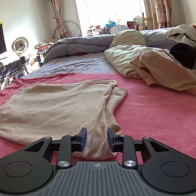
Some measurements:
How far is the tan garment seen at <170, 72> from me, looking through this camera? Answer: Its depth is about 27.8 centimetres.
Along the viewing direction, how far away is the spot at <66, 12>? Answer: The camera is 192.7 centimetres from the spot at <66, 12>.
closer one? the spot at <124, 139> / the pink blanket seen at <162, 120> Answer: The nearer one is the spot at <124, 139>.
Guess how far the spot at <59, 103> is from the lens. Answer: It's 26.7 centimetres away.
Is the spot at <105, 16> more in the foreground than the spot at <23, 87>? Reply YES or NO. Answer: NO
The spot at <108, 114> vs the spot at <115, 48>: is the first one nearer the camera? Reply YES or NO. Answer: YES
